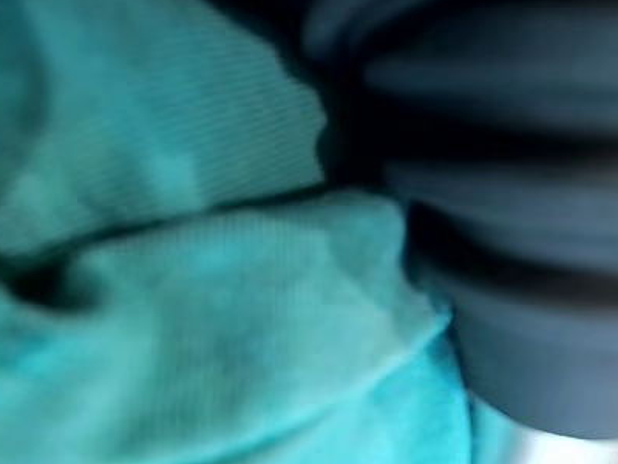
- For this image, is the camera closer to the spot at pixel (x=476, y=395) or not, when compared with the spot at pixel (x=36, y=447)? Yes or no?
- No.
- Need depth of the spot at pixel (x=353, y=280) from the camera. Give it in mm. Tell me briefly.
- Roughly 76mm from the viewpoint.
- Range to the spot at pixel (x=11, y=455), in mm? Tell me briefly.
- Roughly 57mm from the viewpoint.
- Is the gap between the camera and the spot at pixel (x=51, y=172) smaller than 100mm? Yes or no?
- Yes.
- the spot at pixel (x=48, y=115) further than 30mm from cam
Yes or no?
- Yes.
